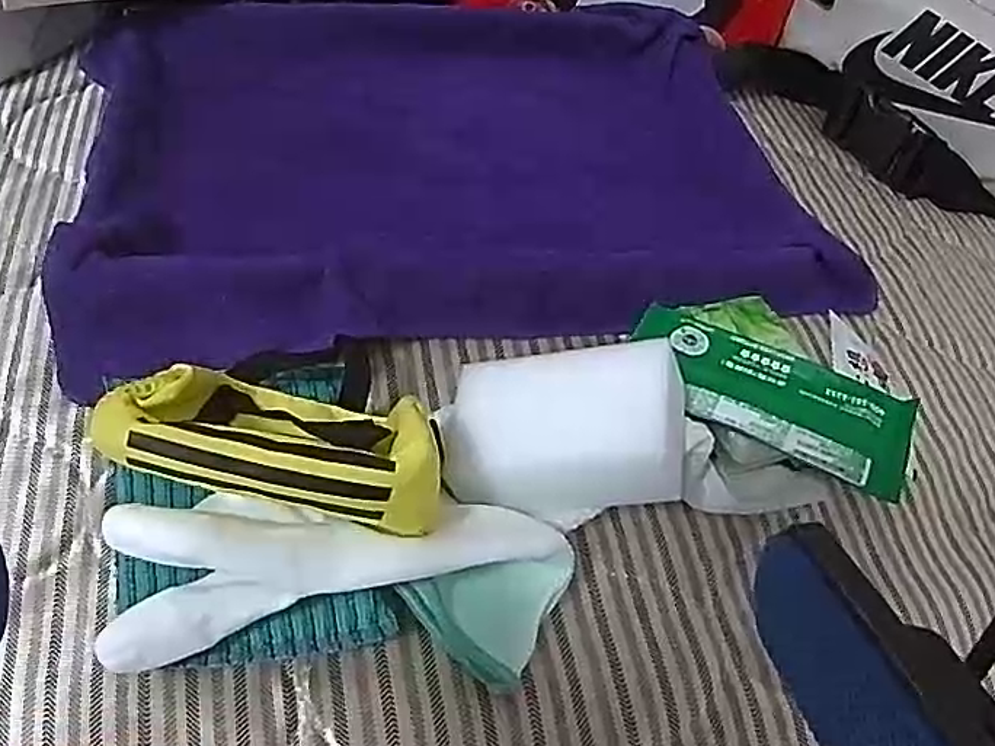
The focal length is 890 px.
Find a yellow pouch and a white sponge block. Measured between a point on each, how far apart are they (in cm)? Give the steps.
Yellow pouch: pixel (386, 468), depth ≈ 25.4 cm
White sponge block: pixel (556, 435), depth ≈ 29.7 cm
Gap across the image ≈ 5.8 cm
Depth gap = 29.7 − 25.4 = 4.3 cm
Distance = √(gap across the image² + depth gap²) = √(5.8² + 4.3²) = 7.2 cm
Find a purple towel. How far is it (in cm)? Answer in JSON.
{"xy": [297, 179], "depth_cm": 43.5}
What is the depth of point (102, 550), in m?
0.30
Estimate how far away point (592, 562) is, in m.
0.31
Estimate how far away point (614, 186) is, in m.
0.46
